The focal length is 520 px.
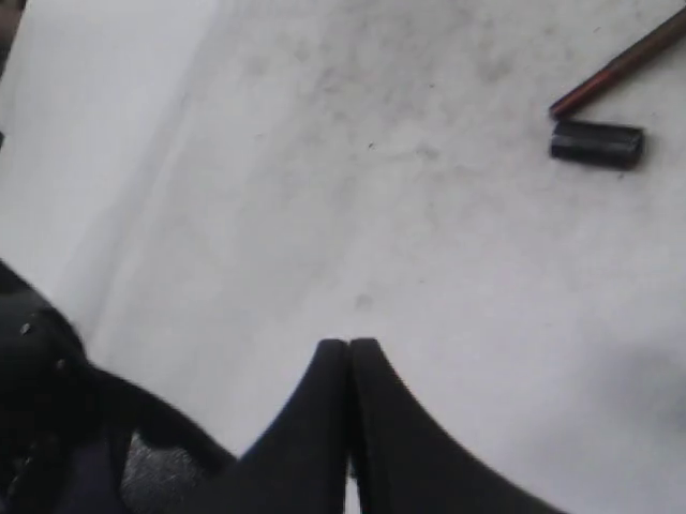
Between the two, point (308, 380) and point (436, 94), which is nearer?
point (308, 380)

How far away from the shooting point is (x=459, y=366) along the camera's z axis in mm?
257

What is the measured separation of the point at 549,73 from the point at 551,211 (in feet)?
0.22

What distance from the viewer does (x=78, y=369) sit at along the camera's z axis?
0.42m

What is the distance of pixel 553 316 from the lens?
0.24 meters

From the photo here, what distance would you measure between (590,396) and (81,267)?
407mm

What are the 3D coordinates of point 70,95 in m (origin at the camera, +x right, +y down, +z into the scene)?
(-0.271, -0.136, 0.521)

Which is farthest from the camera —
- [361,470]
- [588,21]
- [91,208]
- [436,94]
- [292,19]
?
[91,208]

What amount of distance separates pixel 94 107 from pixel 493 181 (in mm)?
393

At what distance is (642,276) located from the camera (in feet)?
0.72

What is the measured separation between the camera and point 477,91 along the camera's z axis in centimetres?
27.6

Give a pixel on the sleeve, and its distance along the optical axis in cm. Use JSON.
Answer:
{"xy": [596, 142], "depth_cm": 22.6}

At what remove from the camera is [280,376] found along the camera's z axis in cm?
31.7

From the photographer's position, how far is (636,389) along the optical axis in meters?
0.21

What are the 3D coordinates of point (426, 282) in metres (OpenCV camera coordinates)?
(0.042, 0.025, 0.274)

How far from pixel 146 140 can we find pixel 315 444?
0.41m

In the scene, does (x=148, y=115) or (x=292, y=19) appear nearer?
(x=292, y=19)

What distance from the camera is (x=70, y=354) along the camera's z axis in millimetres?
427
